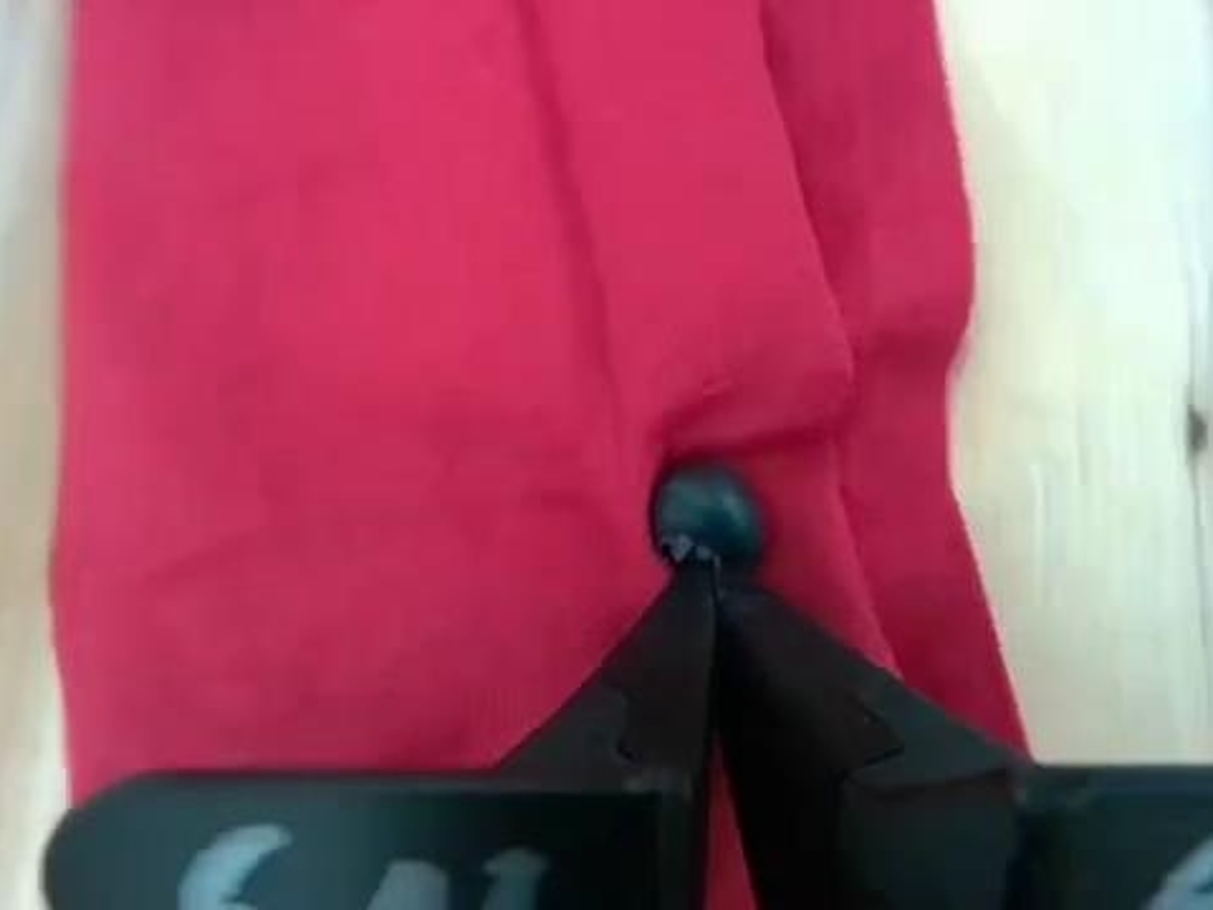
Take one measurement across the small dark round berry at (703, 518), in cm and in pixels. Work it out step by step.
Physical span ~ 1.4 cm
Edges: (653, 518), (759, 518)
Span in pixels = 759 - 653 = 106 px
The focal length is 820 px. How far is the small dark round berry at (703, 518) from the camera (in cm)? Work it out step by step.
Distance from the camera = focal length * physical span / span in pixels = 820 * 1.4 / 106 = 10.8 cm
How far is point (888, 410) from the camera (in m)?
0.119
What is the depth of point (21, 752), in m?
0.124
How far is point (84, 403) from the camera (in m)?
0.128
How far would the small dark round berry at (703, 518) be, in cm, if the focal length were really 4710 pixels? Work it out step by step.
Distance from the camera = focal length * physical span / span in pixels = 4710 * 1.4 / 106 = 62.2 cm
